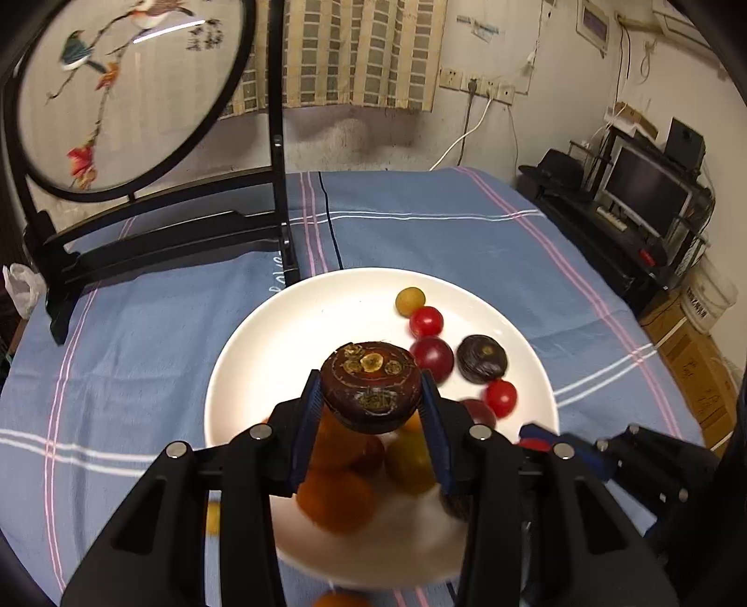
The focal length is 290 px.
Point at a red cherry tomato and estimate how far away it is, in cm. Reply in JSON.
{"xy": [426, 321], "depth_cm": 23.5}
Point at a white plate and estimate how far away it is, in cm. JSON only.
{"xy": [411, 544], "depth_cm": 13.3}
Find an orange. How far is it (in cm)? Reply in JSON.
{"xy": [338, 500], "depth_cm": 12.1}
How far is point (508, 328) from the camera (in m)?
0.233
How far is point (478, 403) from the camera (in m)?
0.169
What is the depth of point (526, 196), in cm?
107.2
